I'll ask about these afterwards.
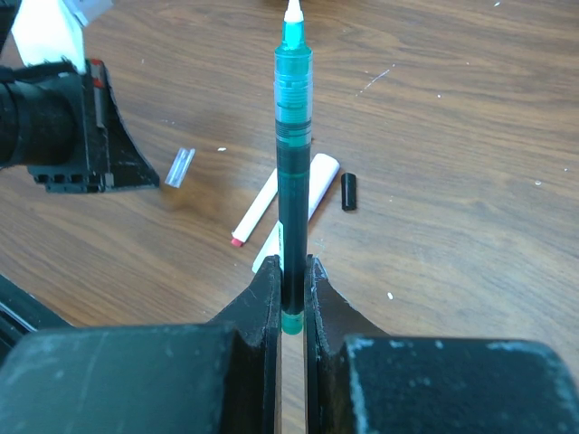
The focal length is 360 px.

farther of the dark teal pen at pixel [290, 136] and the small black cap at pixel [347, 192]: The small black cap.
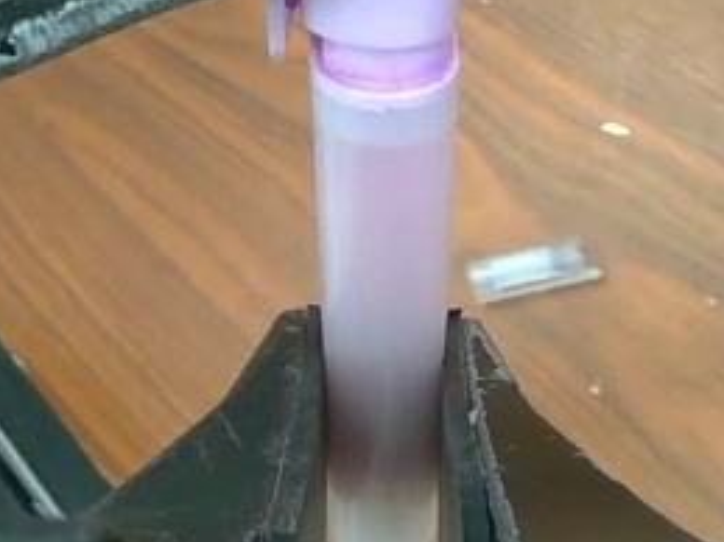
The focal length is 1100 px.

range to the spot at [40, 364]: 18 inches.
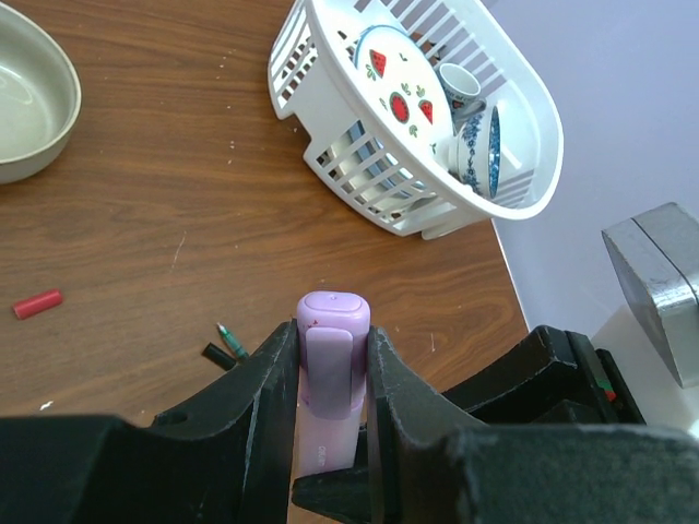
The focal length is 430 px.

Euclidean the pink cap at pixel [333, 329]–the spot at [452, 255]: 21 inches.
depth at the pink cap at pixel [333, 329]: 5 inches.
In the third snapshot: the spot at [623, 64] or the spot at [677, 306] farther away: The spot at [623, 64].
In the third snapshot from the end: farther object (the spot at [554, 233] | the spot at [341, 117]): The spot at [341, 117].
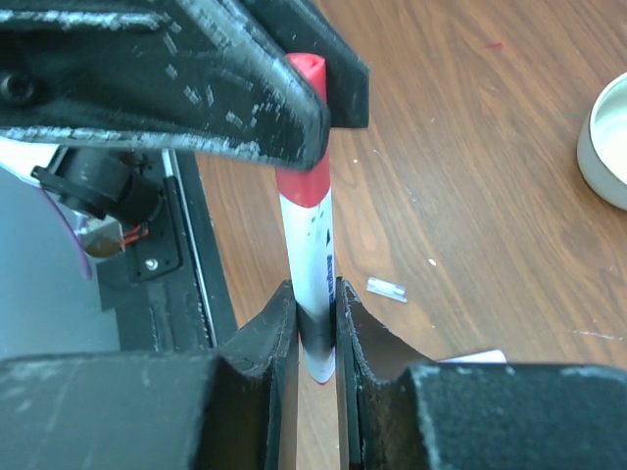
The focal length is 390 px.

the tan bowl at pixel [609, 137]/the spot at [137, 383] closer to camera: The spot at [137, 383].
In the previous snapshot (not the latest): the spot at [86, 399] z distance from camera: 13 inches.
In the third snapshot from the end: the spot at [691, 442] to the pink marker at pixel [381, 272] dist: 10 inches.
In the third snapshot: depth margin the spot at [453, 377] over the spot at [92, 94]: 7 inches.
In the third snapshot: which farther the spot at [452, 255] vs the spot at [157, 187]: The spot at [452, 255].
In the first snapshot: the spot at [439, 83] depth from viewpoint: 12 inches.
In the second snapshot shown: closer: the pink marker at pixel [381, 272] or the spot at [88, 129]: The pink marker at pixel [381, 272].
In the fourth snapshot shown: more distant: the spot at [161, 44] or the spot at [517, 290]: The spot at [517, 290].
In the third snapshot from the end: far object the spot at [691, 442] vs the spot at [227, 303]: The spot at [227, 303].
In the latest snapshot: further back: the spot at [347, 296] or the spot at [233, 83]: The spot at [347, 296].
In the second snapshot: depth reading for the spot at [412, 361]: 5 inches.
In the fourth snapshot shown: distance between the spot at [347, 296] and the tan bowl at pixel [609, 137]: 17 inches.
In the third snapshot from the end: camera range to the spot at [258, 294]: 17 inches.
